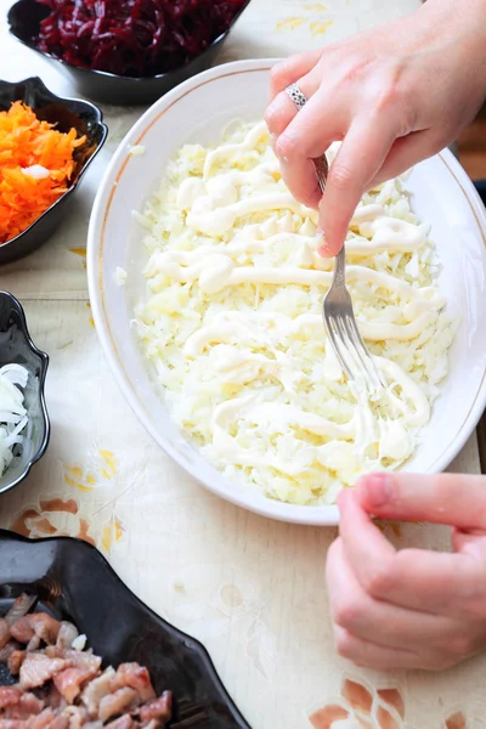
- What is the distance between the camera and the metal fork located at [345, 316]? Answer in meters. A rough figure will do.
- 0.68 meters or so.
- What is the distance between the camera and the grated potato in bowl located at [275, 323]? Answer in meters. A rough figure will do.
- 0.69 meters or so.
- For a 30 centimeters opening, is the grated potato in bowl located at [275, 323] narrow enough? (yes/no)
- yes
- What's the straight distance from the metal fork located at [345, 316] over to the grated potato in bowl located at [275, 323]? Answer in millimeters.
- Looks like 44 millimeters.
